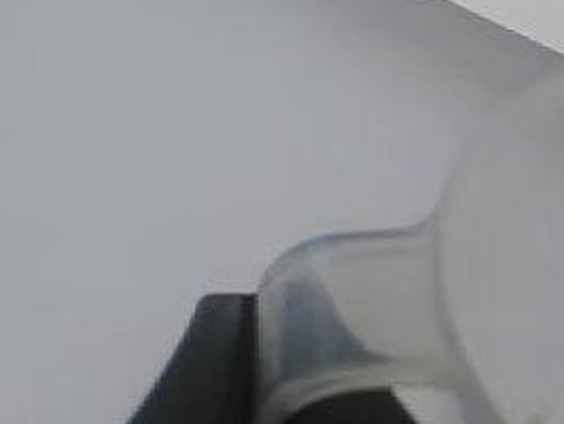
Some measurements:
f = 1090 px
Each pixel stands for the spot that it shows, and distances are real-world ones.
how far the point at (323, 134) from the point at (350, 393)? About 482 mm
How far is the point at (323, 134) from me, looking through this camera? About 575 mm
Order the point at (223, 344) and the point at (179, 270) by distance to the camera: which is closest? The point at (223, 344)
